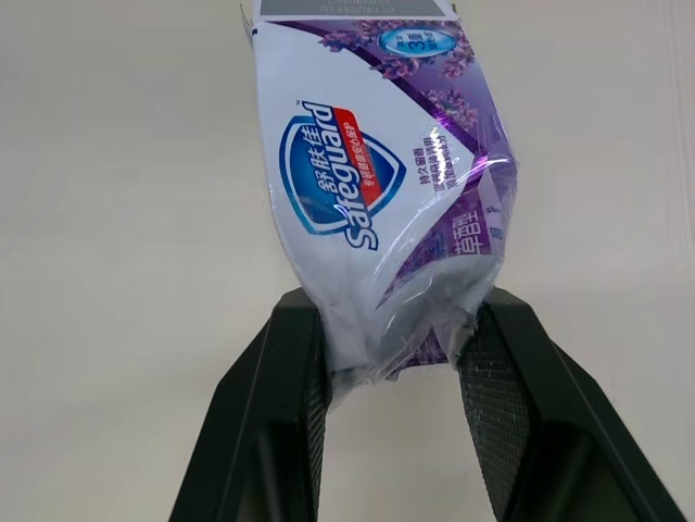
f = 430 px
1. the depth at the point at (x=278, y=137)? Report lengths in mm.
88 mm, roughly.
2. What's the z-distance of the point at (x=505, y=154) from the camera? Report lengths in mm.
About 89 mm.
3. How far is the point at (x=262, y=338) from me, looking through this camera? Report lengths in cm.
Somewhere near 6.9 cm.
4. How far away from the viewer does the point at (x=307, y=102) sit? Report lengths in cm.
Depth: 9.2 cm.
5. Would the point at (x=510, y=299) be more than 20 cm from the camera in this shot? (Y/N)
N
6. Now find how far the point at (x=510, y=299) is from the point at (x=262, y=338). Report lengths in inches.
roughly 1.8 in
